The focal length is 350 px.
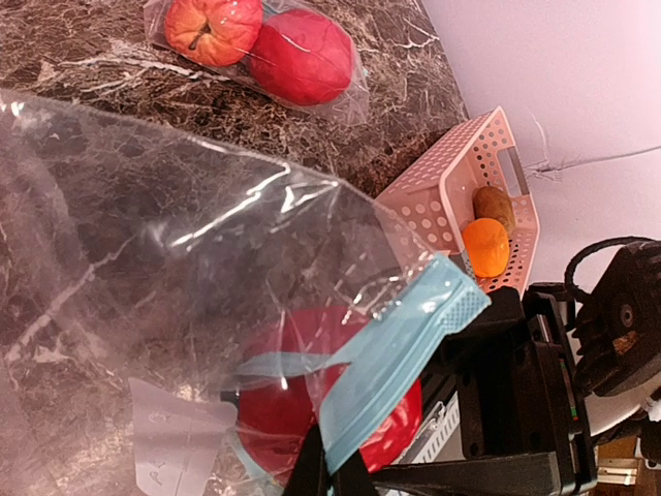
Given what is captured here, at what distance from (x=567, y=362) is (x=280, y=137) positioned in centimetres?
24.4

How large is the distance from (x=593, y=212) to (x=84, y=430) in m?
0.77

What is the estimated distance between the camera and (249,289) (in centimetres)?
23.8

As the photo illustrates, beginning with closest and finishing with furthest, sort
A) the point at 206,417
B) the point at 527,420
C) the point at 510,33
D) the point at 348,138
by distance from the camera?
the point at 527,420 → the point at 206,417 → the point at 348,138 → the point at 510,33

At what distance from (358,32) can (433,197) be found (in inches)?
9.18

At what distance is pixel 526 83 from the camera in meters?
0.51

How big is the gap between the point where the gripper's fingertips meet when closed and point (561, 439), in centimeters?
9.5

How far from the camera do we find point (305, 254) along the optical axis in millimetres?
270

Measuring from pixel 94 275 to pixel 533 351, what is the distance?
0.23 m

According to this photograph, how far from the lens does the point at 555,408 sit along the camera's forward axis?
113 millimetres

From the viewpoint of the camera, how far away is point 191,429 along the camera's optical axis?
0.19 m

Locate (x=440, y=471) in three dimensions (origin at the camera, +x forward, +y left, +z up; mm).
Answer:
(105, -43, -79)

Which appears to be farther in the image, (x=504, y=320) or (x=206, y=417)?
(x=206, y=417)

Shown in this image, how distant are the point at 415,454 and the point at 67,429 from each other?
348mm

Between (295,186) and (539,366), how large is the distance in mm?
211

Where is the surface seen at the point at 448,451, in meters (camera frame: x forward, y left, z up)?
(0.399, -0.170, -0.269)

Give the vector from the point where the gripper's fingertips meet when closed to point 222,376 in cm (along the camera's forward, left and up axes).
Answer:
(12.2, 6.7, -2.9)

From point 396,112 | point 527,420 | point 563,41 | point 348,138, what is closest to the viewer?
point 527,420

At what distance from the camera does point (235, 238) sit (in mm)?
235

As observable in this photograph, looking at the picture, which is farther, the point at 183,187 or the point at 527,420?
the point at 183,187

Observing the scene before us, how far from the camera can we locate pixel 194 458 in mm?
189

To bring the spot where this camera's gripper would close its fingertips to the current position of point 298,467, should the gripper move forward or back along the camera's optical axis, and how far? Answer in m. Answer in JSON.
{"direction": "back", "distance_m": 0.024}

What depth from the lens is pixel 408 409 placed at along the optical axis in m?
0.11

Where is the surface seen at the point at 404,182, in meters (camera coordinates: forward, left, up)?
(0.331, -0.080, 0.064)

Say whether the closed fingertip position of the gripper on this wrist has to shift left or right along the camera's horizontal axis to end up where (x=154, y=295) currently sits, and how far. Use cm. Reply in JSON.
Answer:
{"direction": "left", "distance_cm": 10.1}

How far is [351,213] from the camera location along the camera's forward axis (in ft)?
0.98

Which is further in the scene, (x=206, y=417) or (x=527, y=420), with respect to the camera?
(x=206, y=417)
